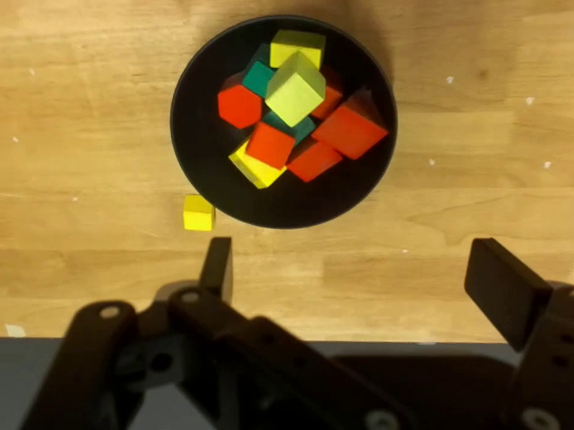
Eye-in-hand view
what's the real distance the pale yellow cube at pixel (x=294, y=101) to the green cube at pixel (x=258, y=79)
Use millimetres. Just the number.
44

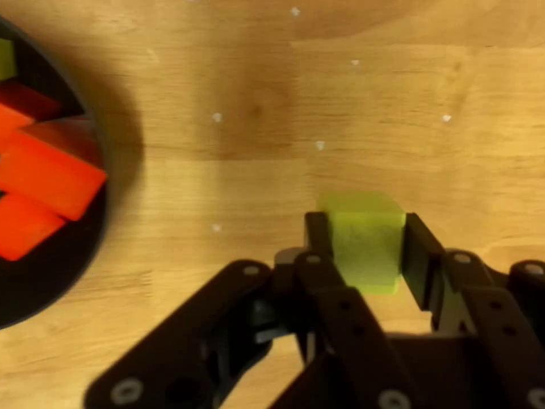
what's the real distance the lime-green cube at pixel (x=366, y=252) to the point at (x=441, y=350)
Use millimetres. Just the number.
71

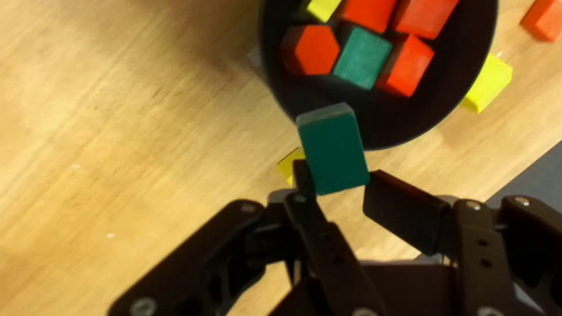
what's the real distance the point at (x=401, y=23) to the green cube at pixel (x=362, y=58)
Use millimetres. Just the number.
36

